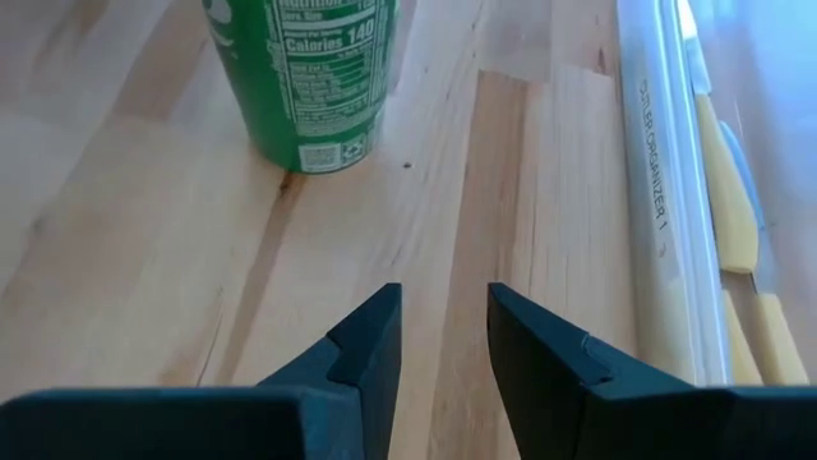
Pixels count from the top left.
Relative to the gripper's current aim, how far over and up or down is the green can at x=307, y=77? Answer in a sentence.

To line the gripper up with the green can at x=307, y=77, it should move 43mm left and 55mm up.

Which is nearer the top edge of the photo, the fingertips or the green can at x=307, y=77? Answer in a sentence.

The green can at x=307, y=77 is nearer the top of the photo than the fingertips.

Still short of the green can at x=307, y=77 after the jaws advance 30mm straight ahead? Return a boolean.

true

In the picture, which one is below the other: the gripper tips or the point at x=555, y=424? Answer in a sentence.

In the picture, the point at x=555, y=424 is below the gripper tips.

